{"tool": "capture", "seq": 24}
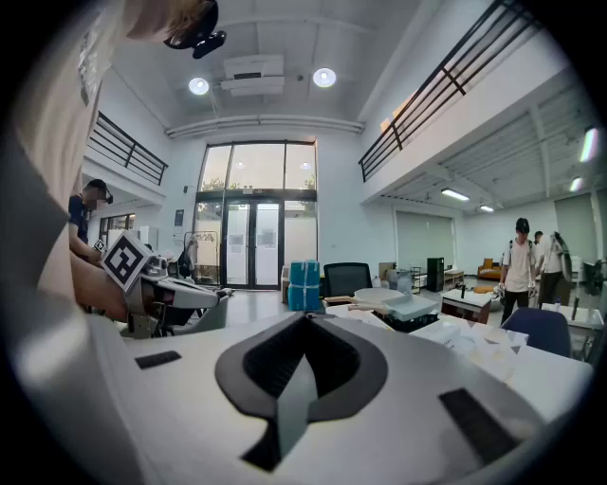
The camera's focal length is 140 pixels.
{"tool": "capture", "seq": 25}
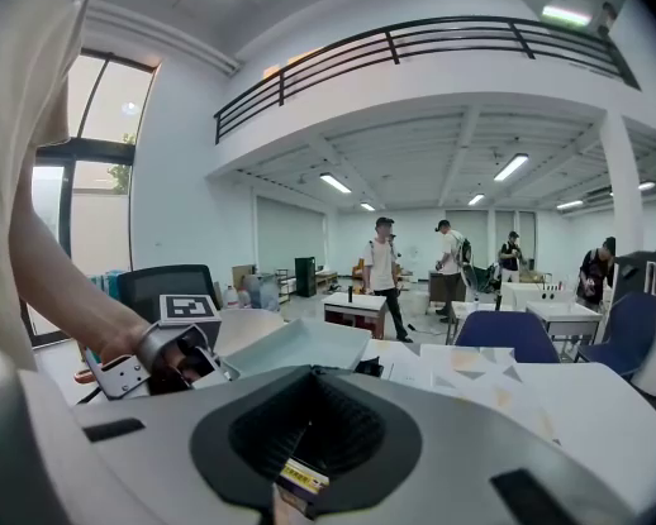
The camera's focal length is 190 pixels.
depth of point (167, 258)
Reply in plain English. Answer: It's 8.0 ft away.
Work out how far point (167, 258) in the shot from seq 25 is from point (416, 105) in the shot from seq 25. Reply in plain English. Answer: Straight line: 12.6 ft.
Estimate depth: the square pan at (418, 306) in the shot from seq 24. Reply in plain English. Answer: Depth: 1.7 ft.
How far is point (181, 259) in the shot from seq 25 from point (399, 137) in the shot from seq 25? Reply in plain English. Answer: Approximately 13.2 ft.
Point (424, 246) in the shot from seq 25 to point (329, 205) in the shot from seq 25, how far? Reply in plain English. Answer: Close to 10.9 ft.
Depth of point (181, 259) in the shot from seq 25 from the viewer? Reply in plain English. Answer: Looks like 8.7 ft.
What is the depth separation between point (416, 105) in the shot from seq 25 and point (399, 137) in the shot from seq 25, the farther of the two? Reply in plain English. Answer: Something like 3.6 ft.
